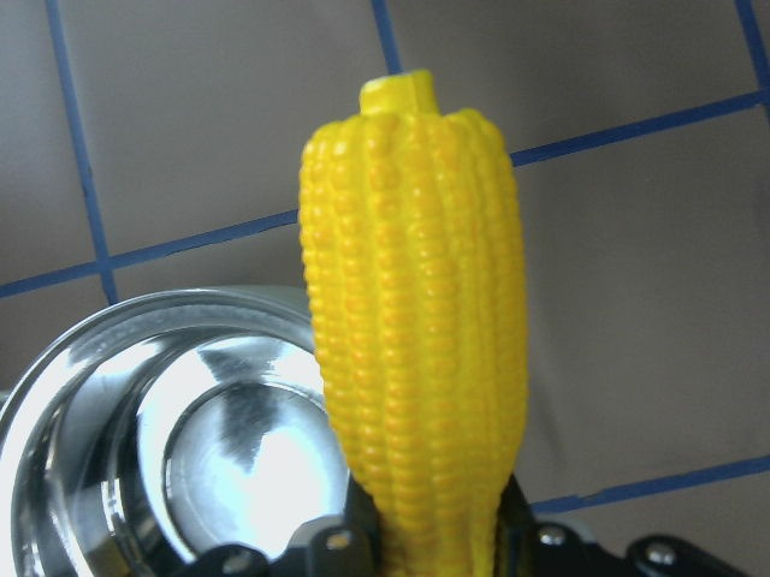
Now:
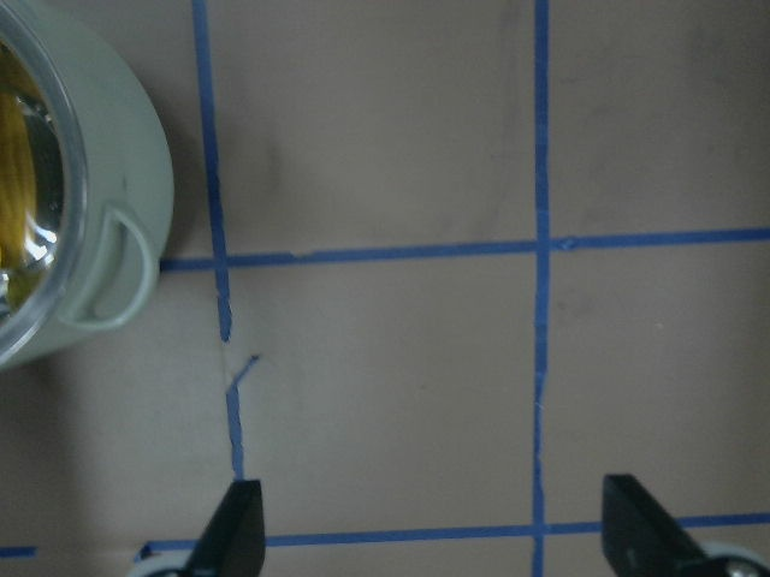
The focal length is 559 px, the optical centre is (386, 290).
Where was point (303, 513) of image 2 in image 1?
out of view
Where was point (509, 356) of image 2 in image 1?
out of view
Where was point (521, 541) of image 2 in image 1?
out of view
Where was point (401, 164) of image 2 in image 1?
[682, 378]
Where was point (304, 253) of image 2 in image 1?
[591, 493]
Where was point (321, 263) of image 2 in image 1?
[613, 502]
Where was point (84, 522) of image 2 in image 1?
out of view
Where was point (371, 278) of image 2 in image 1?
[673, 510]
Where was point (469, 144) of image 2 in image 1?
[755, 344]
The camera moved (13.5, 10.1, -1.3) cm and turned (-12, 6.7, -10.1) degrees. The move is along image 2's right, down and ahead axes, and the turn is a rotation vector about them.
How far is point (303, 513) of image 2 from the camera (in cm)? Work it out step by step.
In image 1: out of view, so can't triangulate
Depth by eye: about 46.1 cm
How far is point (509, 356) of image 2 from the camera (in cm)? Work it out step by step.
In image 1: out of view, so can't triangulate
Depth by eye: about 43.7 cm
